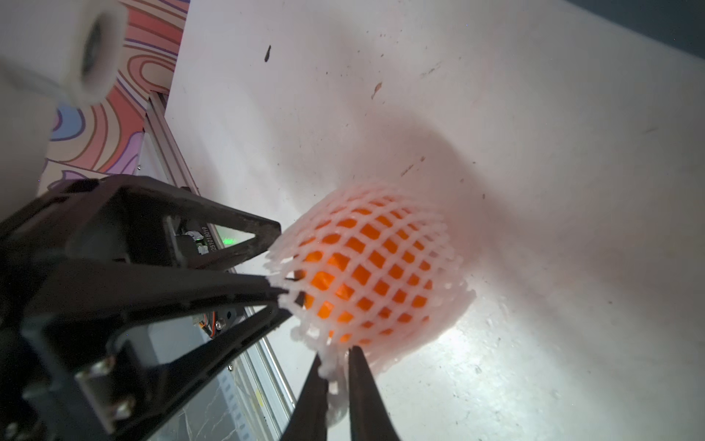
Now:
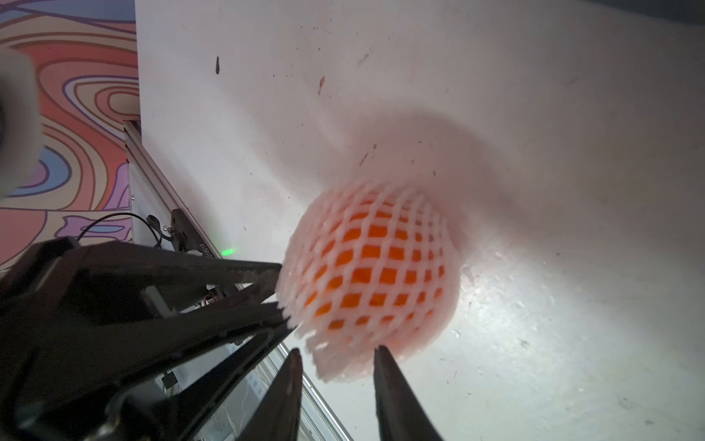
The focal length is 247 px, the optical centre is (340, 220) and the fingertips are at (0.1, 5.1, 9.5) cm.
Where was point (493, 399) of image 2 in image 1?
out of view
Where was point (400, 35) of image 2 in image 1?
[472, 56]
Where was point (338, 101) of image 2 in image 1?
[391, 108]
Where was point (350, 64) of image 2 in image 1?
[412, 75]
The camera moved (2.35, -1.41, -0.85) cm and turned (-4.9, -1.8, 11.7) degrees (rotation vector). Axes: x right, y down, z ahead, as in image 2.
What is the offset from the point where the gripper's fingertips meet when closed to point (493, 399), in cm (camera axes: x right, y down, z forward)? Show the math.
In image 1: out of view, so can't triangulate
Estimated depth ≈ 14.3 cm
Right of the camera ≈ 8.9 cm
Down from the camera ≈ 9.7 cm
Offset = (right, down, depth) - fingertips = (8.9, 9.7, 14.3) - (0.1, 5.1, 9.5) = (8.8, 4.6, 4.8) cm
Between the fingers? no
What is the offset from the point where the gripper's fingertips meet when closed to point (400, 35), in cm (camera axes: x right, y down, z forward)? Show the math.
In image 1: (472, 56)
Lens distortion: small
Corrected for the turn = (472, 56) rotated by (4.9, 1.8, -11.7) degrees = (450, -6)
Parallax in x = 450 - 400 = 50 px
Pixels from centre = 450 - 340 = 110 px
Depth = (focal length · move right - pixels from centre · move ahead) / parallax = (247 · 2.35 - 110 · (-0.85)) / 50 = (580.45 - (-93.5)) / 50 = 673.95 / 50 = 13.5 cm
Right of the camera ≈ 3.3 cm
Down from the camera ≈ -9.4 cm
Offset = (right, down, depth) - fingertips = (3.3, -9.4, 13.5) - (0.1, 5.1, 9.5) = (3.2, -14.5, 4.0) cm
Between the fingers? no
